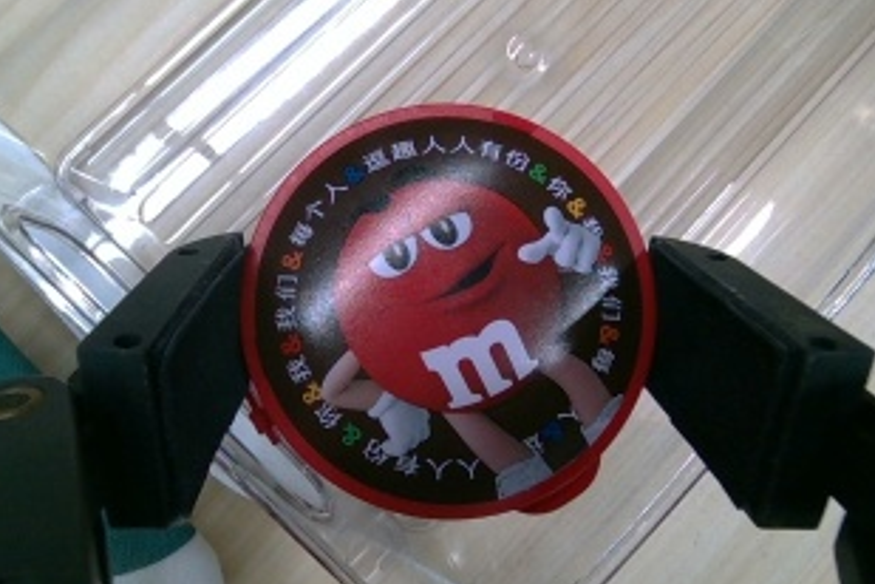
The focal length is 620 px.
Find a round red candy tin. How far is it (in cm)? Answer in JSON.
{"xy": [448, 287], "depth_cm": 8.5}
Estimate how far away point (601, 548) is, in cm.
17.9
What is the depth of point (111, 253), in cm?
17.8
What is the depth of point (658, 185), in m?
0.191
